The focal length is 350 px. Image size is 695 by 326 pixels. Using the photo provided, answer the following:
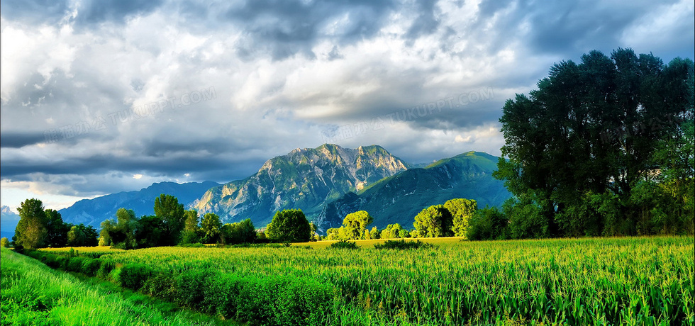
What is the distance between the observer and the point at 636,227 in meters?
32.5

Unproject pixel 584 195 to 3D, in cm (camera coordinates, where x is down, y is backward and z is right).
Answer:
(333, -3600, 2445)

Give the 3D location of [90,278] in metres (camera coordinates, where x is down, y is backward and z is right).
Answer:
(10.68, -32.38, -23.83)

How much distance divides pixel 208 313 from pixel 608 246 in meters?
22.7

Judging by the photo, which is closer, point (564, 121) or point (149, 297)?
point (149, 297)

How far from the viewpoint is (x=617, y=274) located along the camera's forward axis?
1045cm

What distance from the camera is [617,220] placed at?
33688 mm

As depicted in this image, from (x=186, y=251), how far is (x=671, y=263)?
4102 cm

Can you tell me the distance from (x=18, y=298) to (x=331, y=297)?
790 centimetres

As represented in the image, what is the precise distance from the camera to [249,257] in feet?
84.2

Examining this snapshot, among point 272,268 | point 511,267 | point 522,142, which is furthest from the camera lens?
point 522,142

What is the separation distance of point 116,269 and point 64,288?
840 inches

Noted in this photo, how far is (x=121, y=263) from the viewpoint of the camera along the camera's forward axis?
29.4m

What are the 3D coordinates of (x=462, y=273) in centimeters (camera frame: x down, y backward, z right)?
(393, -1238, 409)

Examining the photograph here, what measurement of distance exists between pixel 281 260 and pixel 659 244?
2308 centimetres

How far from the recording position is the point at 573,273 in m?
10.7

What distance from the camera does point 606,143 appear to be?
35750 mm

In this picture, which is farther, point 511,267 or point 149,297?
point 149,297

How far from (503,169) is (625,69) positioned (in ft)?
51.4

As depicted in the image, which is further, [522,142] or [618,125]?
[522,142]

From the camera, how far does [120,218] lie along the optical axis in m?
63.1

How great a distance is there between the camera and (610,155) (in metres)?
33.9

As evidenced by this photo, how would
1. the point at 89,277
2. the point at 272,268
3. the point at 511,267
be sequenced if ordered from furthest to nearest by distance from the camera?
the point at 89,277 → the point at 272,268 → the point at 511,267
